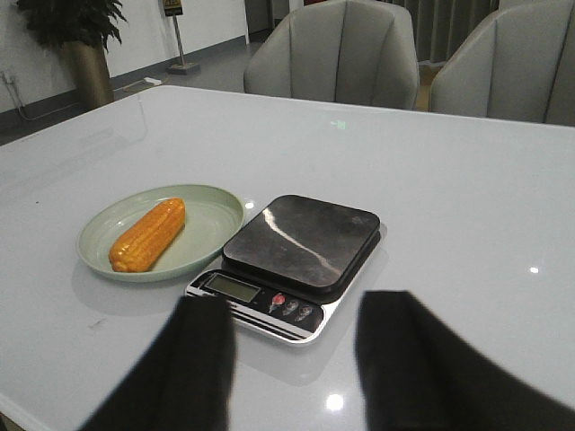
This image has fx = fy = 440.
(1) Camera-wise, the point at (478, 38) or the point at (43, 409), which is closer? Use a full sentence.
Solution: Between the point at (478, 38) and the point at (43, 409), the lens is nearest to the point at (43, 409).
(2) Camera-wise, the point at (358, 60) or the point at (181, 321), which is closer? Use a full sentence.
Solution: Between the point at (358, 60) and the point at (181, 321), the lens is nearest to the point at (181, 321).
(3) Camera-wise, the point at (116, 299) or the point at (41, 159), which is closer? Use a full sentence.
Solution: Between the point at (116, 299) and the point at (41, 159), the lens is nearest to the point at (116, 299).
